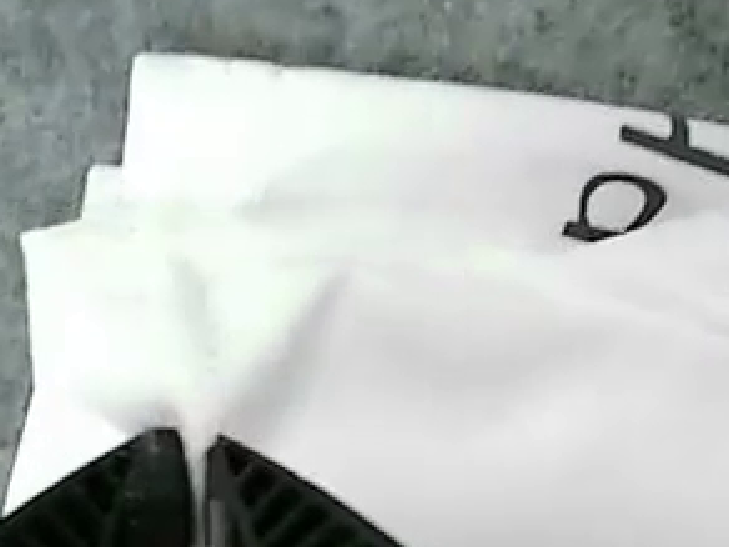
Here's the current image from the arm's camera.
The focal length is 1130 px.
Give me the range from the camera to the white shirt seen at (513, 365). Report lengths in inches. 6.2 inches
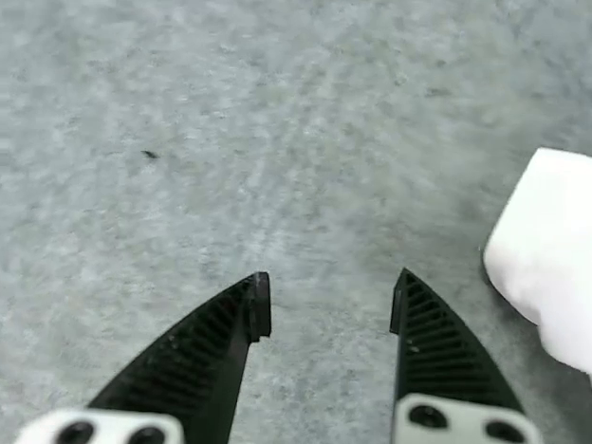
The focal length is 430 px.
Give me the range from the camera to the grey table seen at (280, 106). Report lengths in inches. 8.0 inches
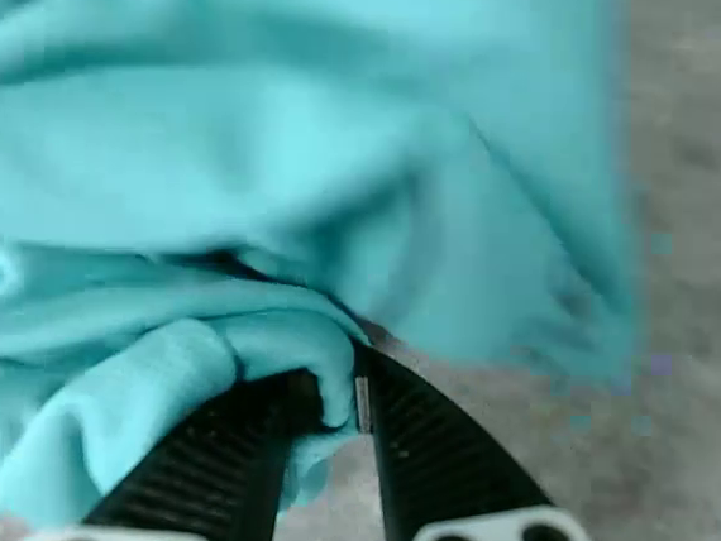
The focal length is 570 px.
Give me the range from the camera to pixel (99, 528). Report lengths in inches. 3.0 inches
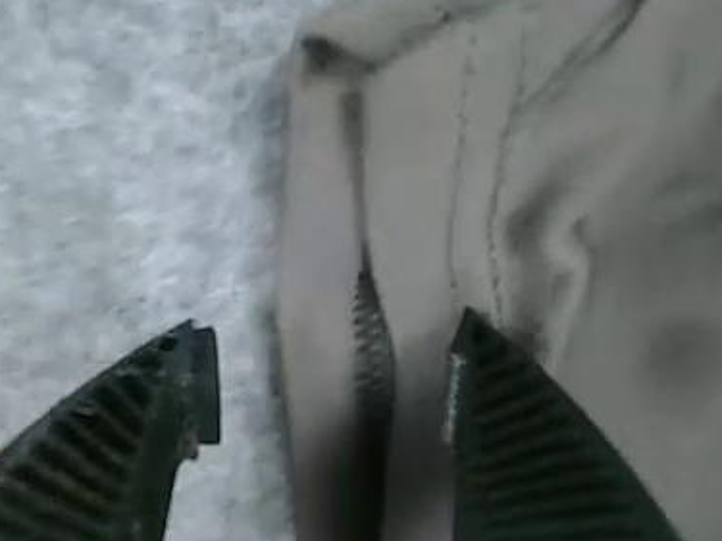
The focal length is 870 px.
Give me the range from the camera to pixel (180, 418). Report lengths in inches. 4.6 inches
